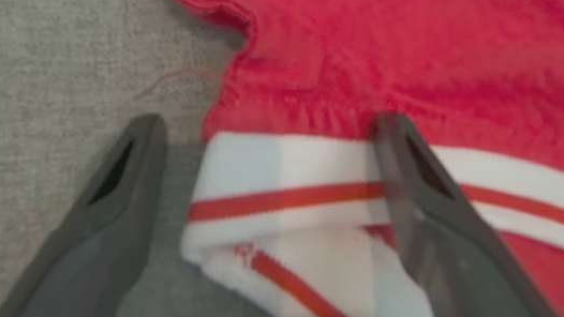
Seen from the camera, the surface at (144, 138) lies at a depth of 0.09 meters.
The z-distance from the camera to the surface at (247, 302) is 0.10 meters.
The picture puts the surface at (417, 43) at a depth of 0.11 meters.
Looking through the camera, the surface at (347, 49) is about 0.10 meters away.
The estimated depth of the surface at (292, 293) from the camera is 0.10 meters.
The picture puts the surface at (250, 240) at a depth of 0.10 meters.
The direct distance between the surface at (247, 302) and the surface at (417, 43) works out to 0.06 meters.
